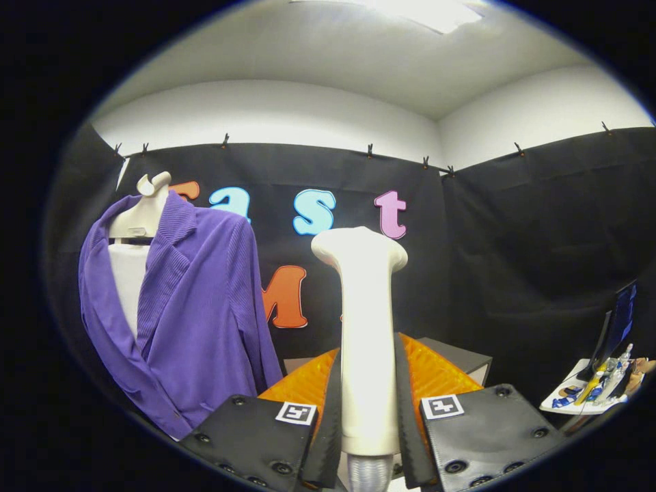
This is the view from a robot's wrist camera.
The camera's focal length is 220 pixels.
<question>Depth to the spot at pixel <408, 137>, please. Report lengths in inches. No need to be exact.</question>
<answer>It's 71 inches away.</answer>
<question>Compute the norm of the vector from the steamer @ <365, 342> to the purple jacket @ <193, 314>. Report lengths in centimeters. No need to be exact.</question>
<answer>About 28 centimeters.</answer>
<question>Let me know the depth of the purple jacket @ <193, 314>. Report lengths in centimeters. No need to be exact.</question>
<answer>It's 27 centimeters away.</answer>
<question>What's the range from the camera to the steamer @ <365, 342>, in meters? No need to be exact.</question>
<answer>Estimated at 0.11 meters.</answer>
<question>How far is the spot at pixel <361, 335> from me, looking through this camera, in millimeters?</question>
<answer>Approximately 109 millimeters.</answer>
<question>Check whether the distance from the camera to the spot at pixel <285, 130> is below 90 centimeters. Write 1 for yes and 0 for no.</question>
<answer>0</answer>
